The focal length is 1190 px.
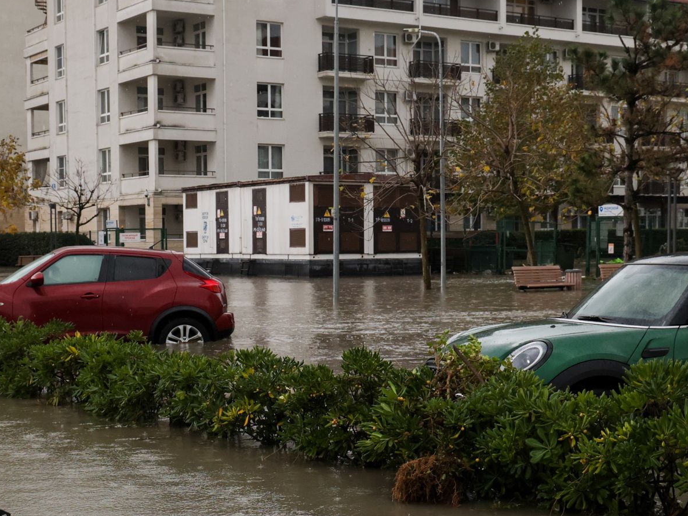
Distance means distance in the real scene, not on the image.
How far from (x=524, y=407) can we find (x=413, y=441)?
0.91 metres

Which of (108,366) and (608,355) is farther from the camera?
(108,366)

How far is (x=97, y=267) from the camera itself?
1571cm

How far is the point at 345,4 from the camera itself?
2359 inches

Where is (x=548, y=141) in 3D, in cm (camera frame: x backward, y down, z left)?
(-4418, -422, -745)

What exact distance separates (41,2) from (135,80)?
18.2 meters

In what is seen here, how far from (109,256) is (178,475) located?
26.7 ft

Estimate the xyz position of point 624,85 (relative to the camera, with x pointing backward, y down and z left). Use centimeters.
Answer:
(-3113, -439, -716)

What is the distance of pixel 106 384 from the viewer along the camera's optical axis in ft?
35.0

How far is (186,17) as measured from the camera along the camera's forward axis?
185ft

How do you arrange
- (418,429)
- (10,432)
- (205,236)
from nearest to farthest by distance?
(418,429) → (10,432) → (205,236)

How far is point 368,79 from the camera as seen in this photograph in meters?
59.5

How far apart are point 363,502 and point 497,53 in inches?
2083

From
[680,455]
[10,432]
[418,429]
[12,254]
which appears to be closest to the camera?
[680,455]

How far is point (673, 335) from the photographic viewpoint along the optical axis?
840cm

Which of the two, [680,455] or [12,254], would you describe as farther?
[12,254]

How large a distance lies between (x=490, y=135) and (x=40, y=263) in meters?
29.5

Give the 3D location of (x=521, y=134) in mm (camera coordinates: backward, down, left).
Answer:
(-43317, -4411, -6335)

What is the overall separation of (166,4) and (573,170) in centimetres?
2459

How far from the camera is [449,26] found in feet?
204

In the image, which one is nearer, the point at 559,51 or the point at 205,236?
the point at 205,236

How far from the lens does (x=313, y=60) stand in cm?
5874

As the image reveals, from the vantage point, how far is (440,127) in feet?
126
